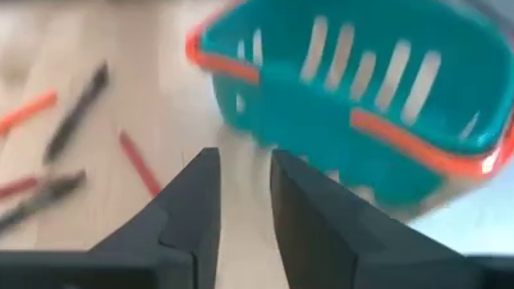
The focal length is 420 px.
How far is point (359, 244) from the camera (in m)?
0.06
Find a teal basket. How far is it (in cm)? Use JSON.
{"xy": [368, 79], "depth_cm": 40.3}
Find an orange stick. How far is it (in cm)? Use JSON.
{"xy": [45, 100], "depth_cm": 41.4}
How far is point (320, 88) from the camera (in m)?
0.26
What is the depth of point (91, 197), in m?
0.33
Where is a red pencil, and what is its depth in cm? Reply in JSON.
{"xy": [22, 186], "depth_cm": 33.9}
